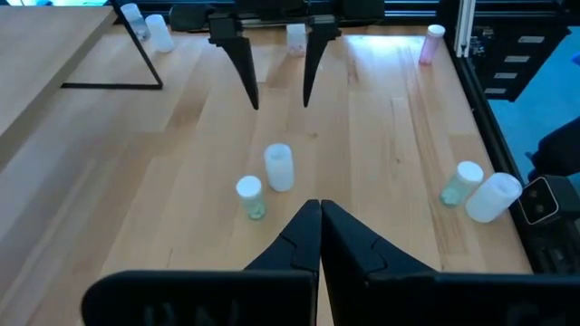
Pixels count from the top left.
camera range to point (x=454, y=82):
49.6cm
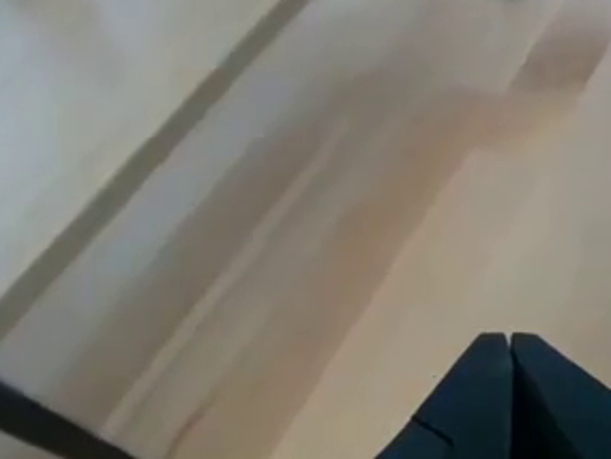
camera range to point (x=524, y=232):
37.6cm
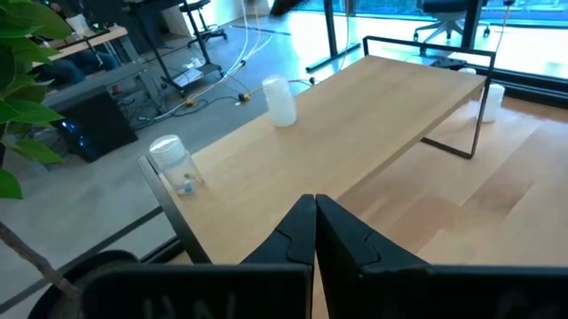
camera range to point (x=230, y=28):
471.9cm
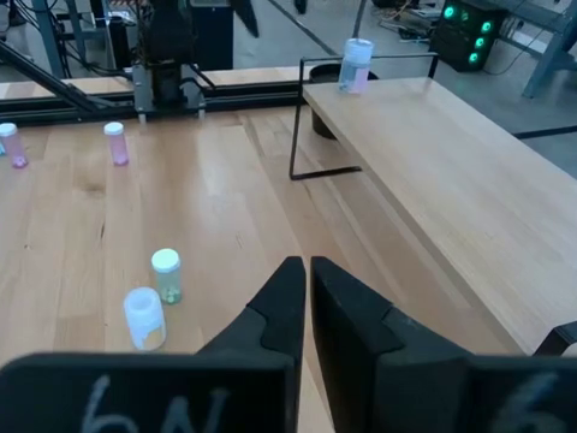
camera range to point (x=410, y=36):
401.3cm
